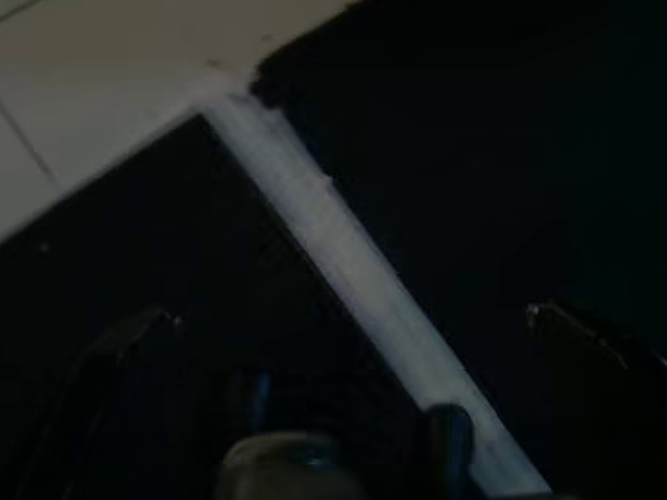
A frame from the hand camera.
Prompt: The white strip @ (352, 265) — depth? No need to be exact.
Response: 26 inches

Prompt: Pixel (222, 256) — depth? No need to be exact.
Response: 25 inches

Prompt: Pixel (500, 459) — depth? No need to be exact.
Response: 28 inches

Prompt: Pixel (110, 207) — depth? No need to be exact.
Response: 25 inches

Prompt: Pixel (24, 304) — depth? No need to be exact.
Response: 24 inches

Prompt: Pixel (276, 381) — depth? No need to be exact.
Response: 25 inches

